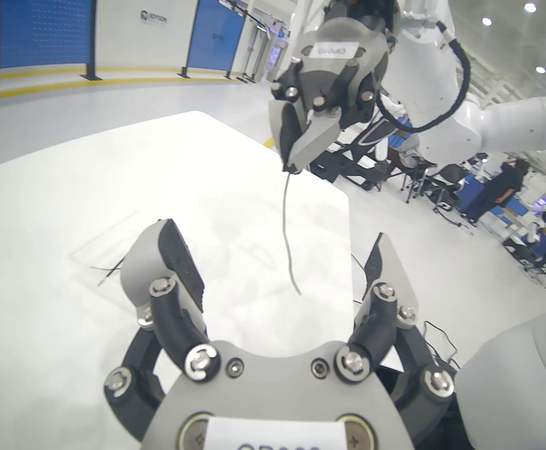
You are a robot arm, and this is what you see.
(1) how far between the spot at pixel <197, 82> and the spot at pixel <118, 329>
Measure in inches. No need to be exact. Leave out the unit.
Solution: 145
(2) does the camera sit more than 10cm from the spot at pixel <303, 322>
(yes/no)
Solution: Yes.
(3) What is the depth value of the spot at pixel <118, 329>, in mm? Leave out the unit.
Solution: 200
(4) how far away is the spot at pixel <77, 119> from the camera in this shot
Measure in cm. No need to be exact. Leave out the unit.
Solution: 133
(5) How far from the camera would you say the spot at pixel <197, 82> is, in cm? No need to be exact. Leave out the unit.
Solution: 294
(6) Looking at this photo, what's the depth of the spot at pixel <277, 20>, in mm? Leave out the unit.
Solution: 3664
